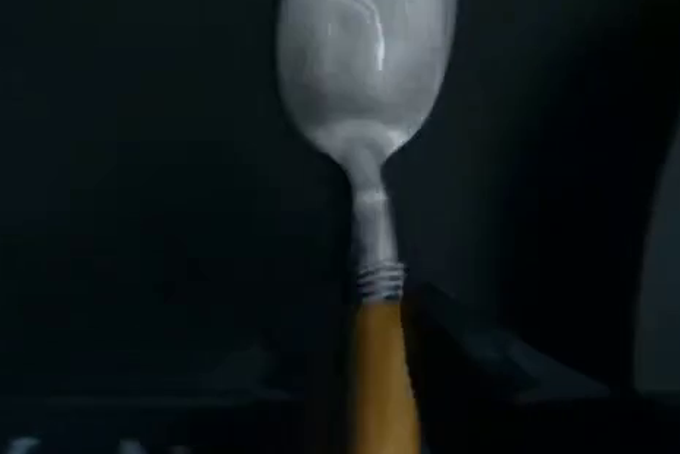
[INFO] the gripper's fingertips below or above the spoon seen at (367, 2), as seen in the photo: Below.
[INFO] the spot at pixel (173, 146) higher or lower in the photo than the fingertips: Higher.
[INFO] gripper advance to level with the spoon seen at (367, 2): 29 mm.
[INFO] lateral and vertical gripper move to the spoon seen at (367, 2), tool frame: 1 mm to the left, 66 mm up.
